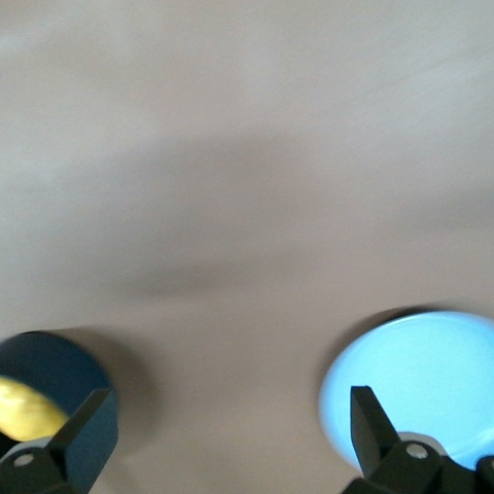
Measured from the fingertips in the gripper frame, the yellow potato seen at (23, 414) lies nine inches to the left, five inches down and eight inches forward.
